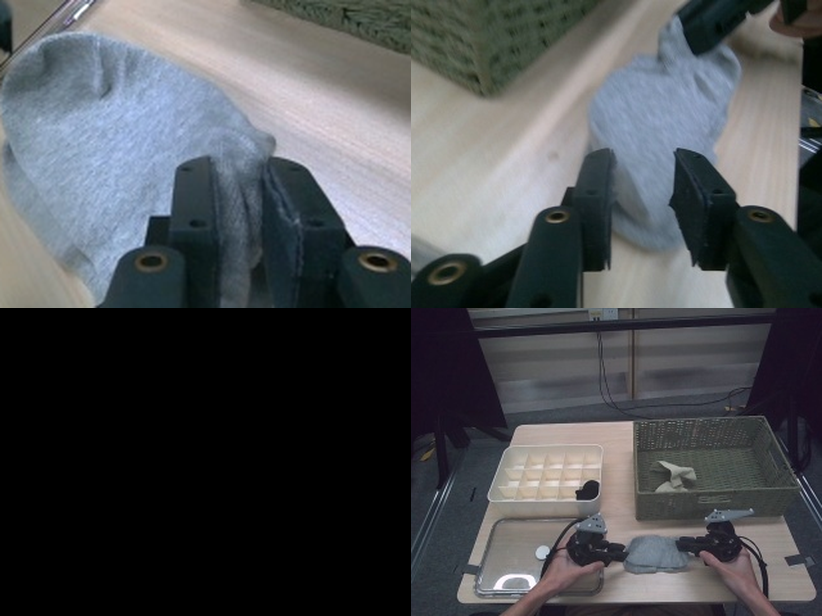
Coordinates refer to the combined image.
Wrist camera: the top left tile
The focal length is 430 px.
**Question:** What distance is there between point [402, 179] and the sock @ [108, 128]? Give it in cm. No need to be exact.
**Answer:** Straight line: 10 cm.

**Question:** What distance is there between point [394, 261] and point [8, 259]? Give it in cm. No need to be exact.
**Answer:** Straight line: 16 cm.

**Question:** What distance is there between point [70, 299] and point [33, 26]? Give it in cm. No need to be exact.
**Answer:** Straight line: 18 cm.

**Question:** What distance is there between point [117, 98] and point [42, 159]? Give it in cm. No need to be exact.
**Answer:** Straight line: 4 cm.

**Question:** Let me know the depth of point [42, 159]. Give it in cm. No need to be exact.
**Answer:** I'd say 16 cm.

**Question:** Give me the depth of the sock @ [108, 128]. Give it in cm. No need to be exact.
**Answer:** About 15 cm.

